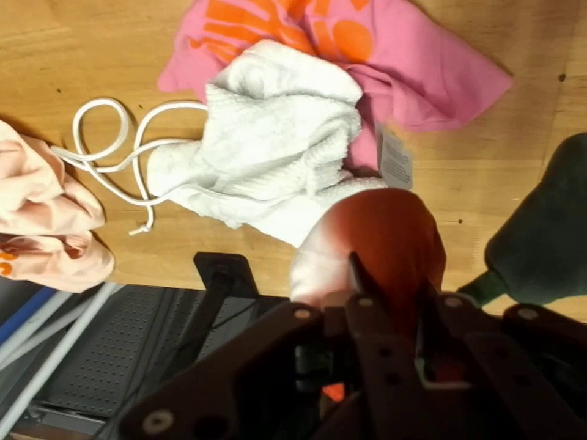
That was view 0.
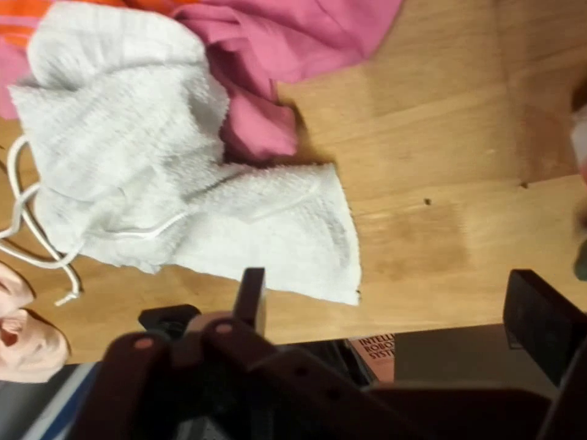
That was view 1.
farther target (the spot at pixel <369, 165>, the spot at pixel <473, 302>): The spot at pixel <473, 302>
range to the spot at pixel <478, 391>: 9.4 cm
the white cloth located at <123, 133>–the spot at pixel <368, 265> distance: 22.0 cm
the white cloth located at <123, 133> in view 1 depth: 28.3 cm
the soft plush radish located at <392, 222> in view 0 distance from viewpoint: 15.6 cm
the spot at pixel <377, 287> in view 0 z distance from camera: 14.4 cm
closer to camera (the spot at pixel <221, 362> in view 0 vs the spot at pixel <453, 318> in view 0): The spot at pixel <221, 362> in view 0
